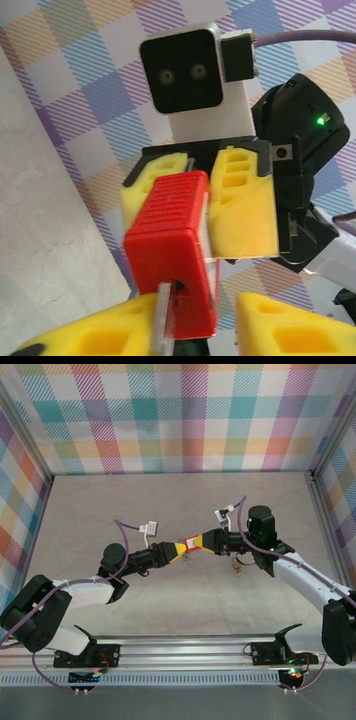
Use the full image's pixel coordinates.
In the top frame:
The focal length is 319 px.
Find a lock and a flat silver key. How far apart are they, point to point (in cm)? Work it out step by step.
Lock: pixel (173, 244), depth ≈ 8.3 cm
Flat silver key: pixel (163, 319), depth ≈ 7.4 cm
Gap in the image plane ≈ 1.6 cm
Depth gap = 8.3 - 7.4 = 0.9 cm
Straight-line distance = sqrt(gap in the image plane^2 + depth gap^2) = sqrt(1.6^2 + 0.9^2) = 1.8 cm
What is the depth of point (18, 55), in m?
0.66
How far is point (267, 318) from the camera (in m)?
0.07
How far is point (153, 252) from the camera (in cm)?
8.4
